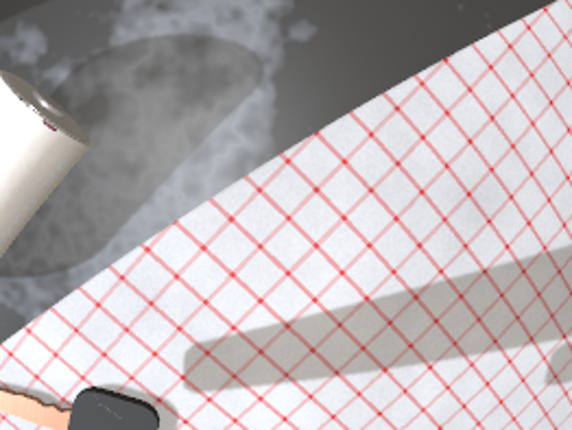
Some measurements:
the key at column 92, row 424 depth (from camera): 4.4 inches
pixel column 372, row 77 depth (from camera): 4.4 inches
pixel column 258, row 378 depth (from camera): 4.7 inches
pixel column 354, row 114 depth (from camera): 4.5 inches
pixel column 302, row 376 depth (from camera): 4.7 inches
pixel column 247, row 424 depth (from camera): 4.7 inches
